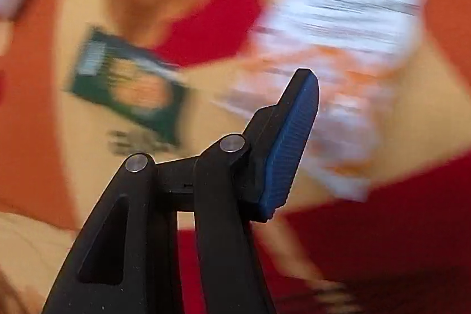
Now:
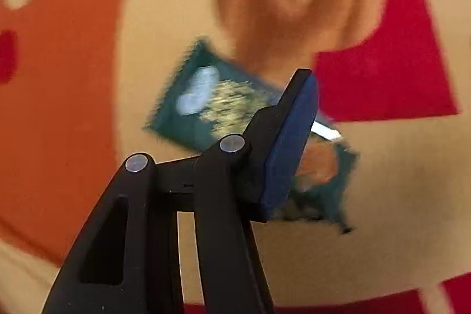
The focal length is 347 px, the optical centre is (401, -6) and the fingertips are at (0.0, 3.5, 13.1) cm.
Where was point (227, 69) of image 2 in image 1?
[110, 45]
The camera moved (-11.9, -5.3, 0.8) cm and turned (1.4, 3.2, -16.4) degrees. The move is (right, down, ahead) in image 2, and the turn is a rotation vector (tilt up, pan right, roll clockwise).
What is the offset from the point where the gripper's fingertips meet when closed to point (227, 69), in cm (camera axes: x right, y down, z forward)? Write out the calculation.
In image 1: (110, 45)
Lens distortion: too large to triangulate
Estimated depth ≈ 13.8 cm
Right of the camera ≈ -7.8 cm
Down from the camera ≈ 3.3 cm
Offset = (right, down, depth) - fingertips = (-7.8, 3.3, 13.8) - (0.0, 3.5, 13.1) = (-7.8, -0.2, 0.7) cm
Between the fingers? no
